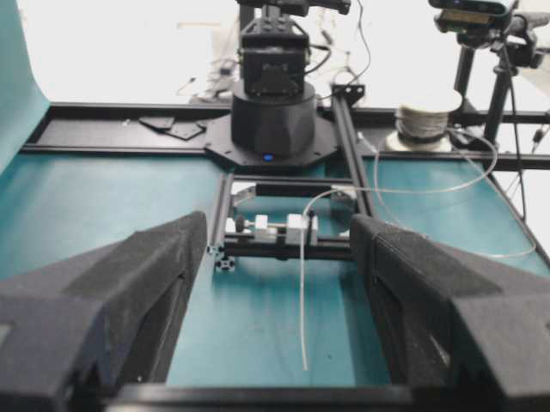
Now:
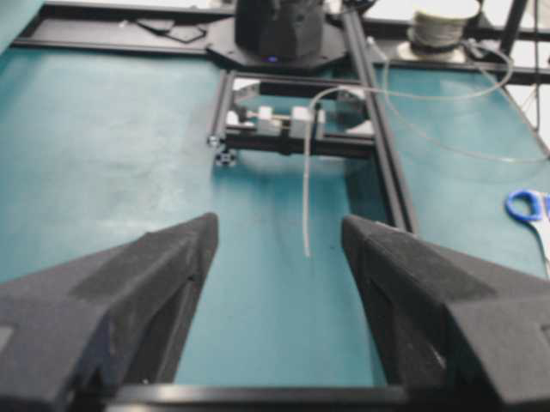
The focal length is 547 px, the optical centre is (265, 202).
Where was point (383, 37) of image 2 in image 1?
[373, 126]
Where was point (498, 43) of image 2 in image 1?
[482, 128]
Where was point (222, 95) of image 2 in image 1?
[221, 198]
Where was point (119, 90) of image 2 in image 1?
[123, 195]
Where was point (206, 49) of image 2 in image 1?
[205, 148]
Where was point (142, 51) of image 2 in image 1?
[143, 153]
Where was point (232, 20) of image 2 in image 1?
[229, 116]
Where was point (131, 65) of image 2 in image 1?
[133, 168]
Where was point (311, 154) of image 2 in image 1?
[306, 258]
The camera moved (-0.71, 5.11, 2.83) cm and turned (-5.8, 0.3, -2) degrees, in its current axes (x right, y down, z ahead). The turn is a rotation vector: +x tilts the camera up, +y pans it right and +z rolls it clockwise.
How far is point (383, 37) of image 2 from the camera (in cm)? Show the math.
In image 1: (373, 126)
Lens distortion: small
Without the rotation = (373, 126) rotated by (5.8, -0.3, 2) degrees = (376, 73)
Parallax in y = 73 - 37 = 36 px
Pixels from centre = 73 - 202 = -129 px
Depth = (focal length * move down - pixels from centre * move ahead) / parallax = (547 * 5.11 - (-129) * 2.83) / 36 = (2795.17 - (-365.07)) / 36 = 3160.24 / 36 = 87.8 cm
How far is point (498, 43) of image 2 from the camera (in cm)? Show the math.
In image 1: (482, 128)
Lens distortion: small
Without the rotation = (482, 128) rotated by (5.8, -0.3, 2) degrees = (486, 79)
Parallax in y = 79 - 43 = 36 px
Pixels from centre = 79 - 202 = -123 px
Depth = (focal length * move down - pixels from centre * move ahead) / parallax = (547 * 5.11 - (-123) * 2.83) / 36 = (2795.17 - (-348.09)) / 36 = 3143.26 / 36 = 87.3 cm
